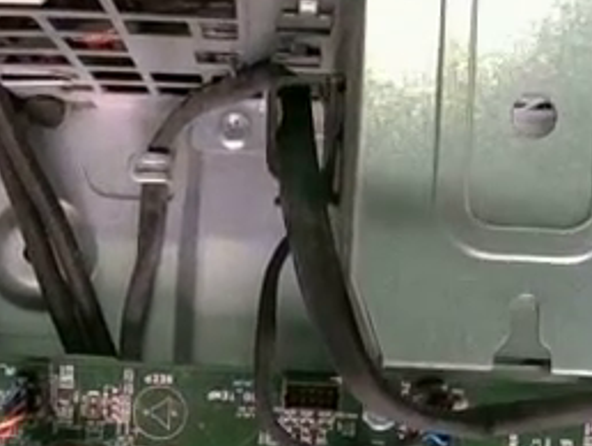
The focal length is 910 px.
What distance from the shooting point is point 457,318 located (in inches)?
5.01

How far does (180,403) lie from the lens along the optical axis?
0.676ft

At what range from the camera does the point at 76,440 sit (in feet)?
0.671

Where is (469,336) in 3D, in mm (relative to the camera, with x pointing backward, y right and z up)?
(-127, 24, -16)

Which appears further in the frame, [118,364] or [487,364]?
[118,364]

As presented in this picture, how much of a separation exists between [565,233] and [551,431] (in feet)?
0.314

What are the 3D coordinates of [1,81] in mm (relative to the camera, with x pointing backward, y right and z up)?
(-203, -67, 32)

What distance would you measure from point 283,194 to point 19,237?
10.5 centimetres

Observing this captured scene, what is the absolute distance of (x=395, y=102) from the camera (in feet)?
0.422

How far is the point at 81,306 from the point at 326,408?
0.064 meters

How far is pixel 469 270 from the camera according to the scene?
12.8 cm

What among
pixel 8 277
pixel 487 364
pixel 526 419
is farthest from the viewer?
pixel 8 277

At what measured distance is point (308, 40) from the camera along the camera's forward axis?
15.8cm

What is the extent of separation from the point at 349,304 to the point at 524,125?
0.035 metres

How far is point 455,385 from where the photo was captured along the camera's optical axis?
0.210 meters

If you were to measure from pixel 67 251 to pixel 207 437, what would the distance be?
2.20 inches

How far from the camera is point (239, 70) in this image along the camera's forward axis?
18.2 cm

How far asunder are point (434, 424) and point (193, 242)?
0.081 metres

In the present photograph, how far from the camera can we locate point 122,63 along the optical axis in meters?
0.185

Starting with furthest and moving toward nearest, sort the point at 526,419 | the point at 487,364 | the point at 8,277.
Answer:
the point at 8,277 → the point at 526,419 → the point at 487,364

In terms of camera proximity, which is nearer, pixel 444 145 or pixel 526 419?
pixel 444 145

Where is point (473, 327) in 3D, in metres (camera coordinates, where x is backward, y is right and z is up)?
(-0.127, 0.024, -0.015)
